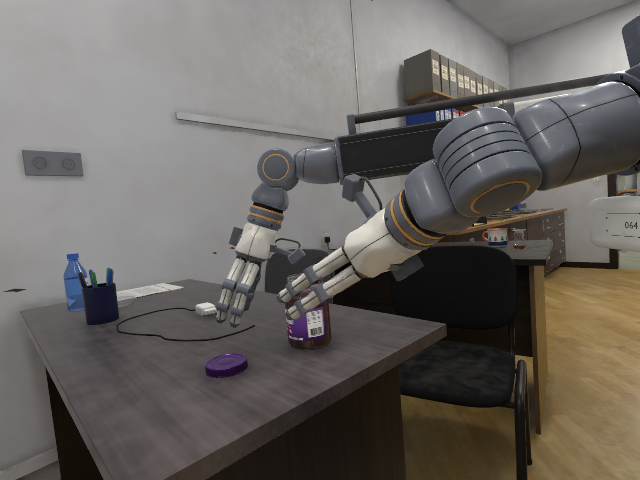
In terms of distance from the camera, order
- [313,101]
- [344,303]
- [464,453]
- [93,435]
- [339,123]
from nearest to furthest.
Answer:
[93,435]
[464,453]
[344,303]
[313,101]
[339,123]

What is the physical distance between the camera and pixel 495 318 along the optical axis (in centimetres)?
134.7

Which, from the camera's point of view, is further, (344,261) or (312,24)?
(312,24)

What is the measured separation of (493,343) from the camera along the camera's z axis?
5.244ft

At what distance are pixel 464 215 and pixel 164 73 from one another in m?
1.765

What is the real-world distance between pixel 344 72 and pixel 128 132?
5.482 feet

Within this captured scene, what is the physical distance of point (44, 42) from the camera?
133.1cm

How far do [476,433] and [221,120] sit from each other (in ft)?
6.212

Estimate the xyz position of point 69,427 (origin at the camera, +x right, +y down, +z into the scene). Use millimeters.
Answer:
(-877, 656, 1264)

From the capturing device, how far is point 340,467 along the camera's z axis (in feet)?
2.164

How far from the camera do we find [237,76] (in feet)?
6.410

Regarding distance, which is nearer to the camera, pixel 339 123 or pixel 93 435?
pixel 93 435

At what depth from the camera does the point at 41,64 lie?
4.342 feet

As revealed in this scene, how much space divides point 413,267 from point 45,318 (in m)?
1.214

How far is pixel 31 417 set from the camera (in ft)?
4.228

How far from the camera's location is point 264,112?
6.849ft

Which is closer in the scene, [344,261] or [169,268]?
[344,261]

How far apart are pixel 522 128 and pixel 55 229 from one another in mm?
1568

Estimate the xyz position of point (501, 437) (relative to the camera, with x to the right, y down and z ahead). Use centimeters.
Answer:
(76.3, 83.0, 151.8)

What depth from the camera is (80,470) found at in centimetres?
128.5

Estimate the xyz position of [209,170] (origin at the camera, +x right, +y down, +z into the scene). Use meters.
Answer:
(-0.558, -0.351, 1.822)

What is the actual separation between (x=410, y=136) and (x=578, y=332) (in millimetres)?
2775

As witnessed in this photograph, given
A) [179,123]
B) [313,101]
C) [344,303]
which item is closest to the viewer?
[179,123]
